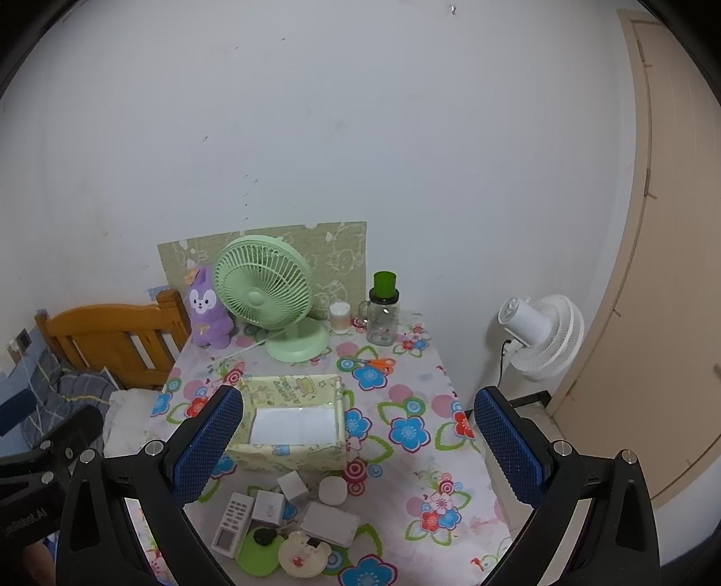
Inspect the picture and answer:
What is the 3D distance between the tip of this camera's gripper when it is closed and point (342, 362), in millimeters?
548

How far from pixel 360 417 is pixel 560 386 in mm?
1253

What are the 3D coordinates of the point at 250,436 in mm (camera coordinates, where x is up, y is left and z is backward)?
(-250, 212, -473)

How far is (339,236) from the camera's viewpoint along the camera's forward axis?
27.59 inches

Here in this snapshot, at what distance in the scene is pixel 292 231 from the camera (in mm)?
679

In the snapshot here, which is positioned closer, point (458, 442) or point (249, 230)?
point (458, 442)

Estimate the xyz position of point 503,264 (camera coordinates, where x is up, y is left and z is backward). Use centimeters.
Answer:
(14.2, -46.3, -79.8)

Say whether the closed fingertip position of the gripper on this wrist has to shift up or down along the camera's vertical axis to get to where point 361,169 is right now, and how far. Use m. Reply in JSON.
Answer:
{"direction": "up", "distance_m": 0.371}

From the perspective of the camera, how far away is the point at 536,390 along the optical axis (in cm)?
127.0

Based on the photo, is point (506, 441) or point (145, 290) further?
point (145, 290)

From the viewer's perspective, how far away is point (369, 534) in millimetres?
330

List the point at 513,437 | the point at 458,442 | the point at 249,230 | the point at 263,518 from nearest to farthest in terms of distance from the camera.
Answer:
the point at 513,437, the point at 263,518, the point at 458,442, the point at 249,230

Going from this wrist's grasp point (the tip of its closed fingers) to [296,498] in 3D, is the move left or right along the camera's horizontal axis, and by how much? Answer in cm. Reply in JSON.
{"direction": "left", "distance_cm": 10.4}

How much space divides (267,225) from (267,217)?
0.02m

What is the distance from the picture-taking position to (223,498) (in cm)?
36.5

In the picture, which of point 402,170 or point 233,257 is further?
point 402,170

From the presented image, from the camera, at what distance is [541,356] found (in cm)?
68.8

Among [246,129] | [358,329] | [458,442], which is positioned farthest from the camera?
[358,329]

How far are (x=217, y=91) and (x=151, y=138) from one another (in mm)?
216

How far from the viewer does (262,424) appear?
0.50 metres

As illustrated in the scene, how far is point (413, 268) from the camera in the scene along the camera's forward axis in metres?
0.78

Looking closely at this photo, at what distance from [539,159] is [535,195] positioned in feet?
0.39

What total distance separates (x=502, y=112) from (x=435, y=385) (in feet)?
2.42

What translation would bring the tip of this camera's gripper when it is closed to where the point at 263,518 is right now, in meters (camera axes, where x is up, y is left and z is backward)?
(-0.293, 0.151, -0.196)

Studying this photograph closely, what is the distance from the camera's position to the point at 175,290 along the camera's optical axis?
2.294 ft

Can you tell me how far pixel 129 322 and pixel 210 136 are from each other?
2.162 ft

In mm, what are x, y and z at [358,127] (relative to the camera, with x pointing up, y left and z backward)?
(424, 0, -550)
